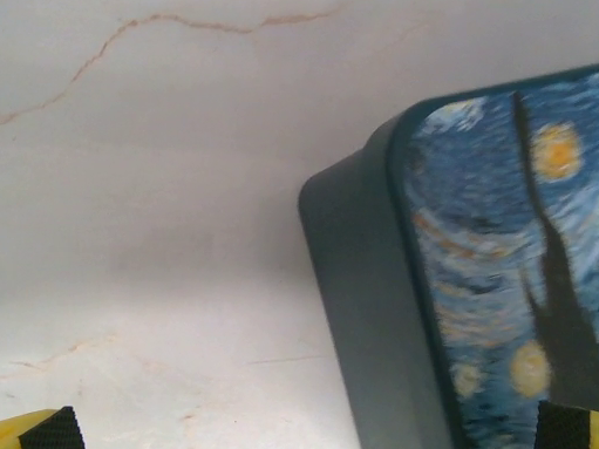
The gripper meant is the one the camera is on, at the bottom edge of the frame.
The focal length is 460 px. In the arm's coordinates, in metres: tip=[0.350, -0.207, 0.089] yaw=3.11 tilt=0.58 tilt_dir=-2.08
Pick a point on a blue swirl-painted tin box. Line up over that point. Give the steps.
Blue swirl-painted tin box: pixel (491, 243)
Where the gripper would land: (249, 368)
Gap right in the picture ~ 0.041 m
Gap up in the picture ~ 0.038 m
Picture right, in the arm's axes = (cos(yaw), sin(yaw)) = (cos(3.11), sin(3.11)) = (-1.000, 0.032)
Picture up, in the arm's axes = (-sin(yaw), cos(yaw)) = (-0.032, -1.000)
Move = gap right * picture right + gap up * picture up = 0.041 * (-1.000, 0.032) + 0.038 * (-0.032, -1.000) = (-0.042, -0.037) m
Goal = tip + move = (0.350, -0.207) + (-0.042, -0.037) = (0.308, -0.244) m
Distance to move = sqrt((-0.042)**2 + (-0.037)**2) = 0.056 m
Lined up before moving (within 0.02 m)? 0.056 >= 0.02, so no
